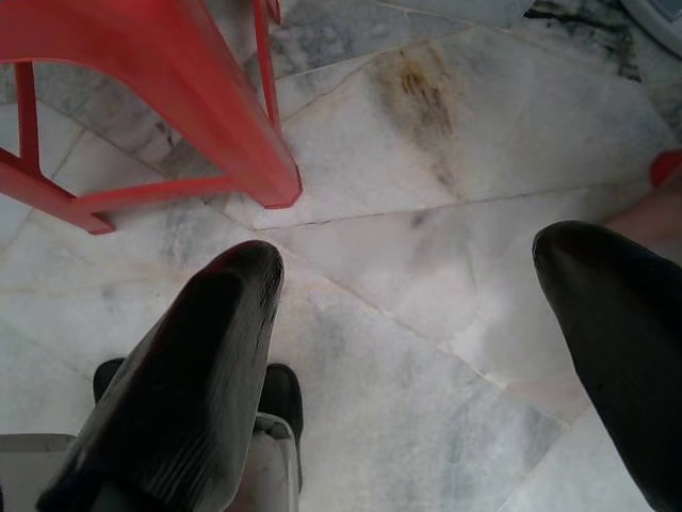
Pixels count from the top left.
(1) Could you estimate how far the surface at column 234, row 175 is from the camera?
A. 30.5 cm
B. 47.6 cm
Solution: B
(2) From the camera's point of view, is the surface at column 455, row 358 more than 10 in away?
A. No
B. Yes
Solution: B
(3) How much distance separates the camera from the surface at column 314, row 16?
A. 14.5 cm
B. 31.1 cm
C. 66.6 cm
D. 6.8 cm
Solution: C
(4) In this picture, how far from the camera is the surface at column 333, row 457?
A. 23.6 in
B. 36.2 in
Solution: A
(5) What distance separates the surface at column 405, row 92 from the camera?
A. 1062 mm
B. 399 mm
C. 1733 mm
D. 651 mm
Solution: D
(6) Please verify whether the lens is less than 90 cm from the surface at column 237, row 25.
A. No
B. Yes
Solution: B
